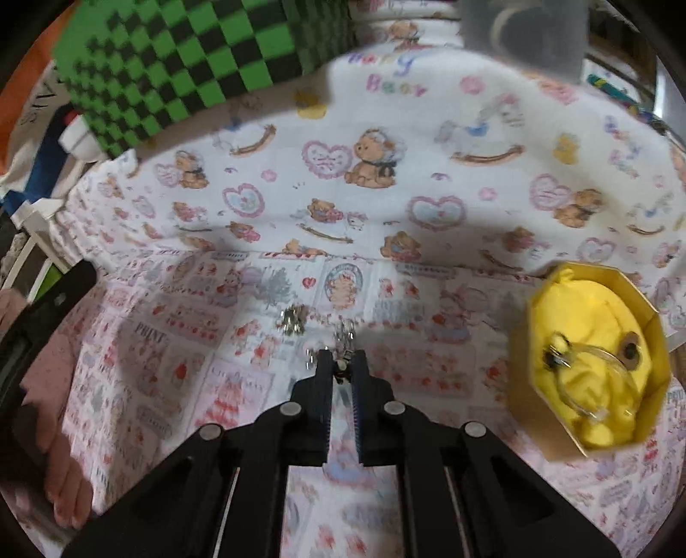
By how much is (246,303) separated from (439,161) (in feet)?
0.548

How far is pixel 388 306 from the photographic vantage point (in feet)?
0.567

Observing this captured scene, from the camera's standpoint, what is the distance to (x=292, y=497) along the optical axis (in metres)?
0.112

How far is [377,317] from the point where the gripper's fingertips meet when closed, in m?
0.050

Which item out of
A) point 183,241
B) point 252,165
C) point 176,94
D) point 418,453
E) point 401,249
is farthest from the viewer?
point 183,241

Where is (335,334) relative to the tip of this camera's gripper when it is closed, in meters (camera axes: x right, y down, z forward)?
(-0.005, -0.007, 0.041)

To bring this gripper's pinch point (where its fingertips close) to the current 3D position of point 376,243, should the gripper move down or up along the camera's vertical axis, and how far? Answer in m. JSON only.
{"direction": "up", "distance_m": 0.069}

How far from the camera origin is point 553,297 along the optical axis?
12.0 centimetres

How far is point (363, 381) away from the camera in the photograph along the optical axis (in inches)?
3.76

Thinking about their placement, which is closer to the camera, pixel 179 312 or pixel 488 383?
pixel 488 383

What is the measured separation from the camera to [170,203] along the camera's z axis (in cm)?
18.9

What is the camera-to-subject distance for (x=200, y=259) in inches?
9.35

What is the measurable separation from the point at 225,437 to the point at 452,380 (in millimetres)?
124

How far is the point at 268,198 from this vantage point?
168mm

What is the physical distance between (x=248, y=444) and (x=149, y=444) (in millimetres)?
161

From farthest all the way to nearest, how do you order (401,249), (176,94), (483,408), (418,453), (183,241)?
(183,241) > (401,249) > (483,408) > (176,94) > (418,453)

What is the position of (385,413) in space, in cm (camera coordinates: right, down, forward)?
(1.4, 4.0, 7.7)

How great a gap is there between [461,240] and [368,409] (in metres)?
0.127

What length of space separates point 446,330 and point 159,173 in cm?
24.4

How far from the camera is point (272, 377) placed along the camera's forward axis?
16.0 cm

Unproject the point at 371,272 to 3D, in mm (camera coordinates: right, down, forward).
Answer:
(22, -12, 191)

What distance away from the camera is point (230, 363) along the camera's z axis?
0.169 meters

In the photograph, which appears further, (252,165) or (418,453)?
(252,165)

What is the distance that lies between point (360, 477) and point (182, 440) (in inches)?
4.90

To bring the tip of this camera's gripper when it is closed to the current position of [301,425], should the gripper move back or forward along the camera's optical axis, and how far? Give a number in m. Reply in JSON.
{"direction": "back", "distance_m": 0.054}

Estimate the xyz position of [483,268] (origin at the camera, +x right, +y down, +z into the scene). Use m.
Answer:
(0.105, -0.016, 0.173)

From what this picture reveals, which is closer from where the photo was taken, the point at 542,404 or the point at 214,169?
the point at 542,404
